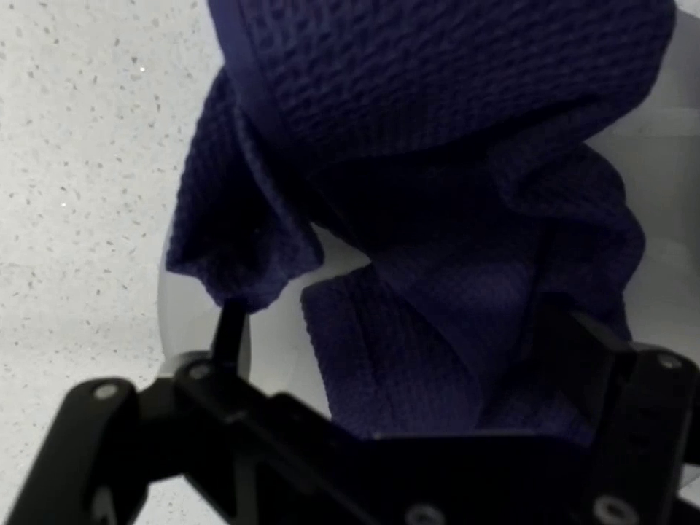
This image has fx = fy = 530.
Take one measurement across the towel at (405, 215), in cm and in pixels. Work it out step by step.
Real size ≈ 14.8 cm
Edge pixels: (175, 209), (635, 221)
Apparent size = √((635 - 175)² + (221 - 209)²) = 460 px
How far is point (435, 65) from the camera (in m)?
0.123
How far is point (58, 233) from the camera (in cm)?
26.5
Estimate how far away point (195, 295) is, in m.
0.169
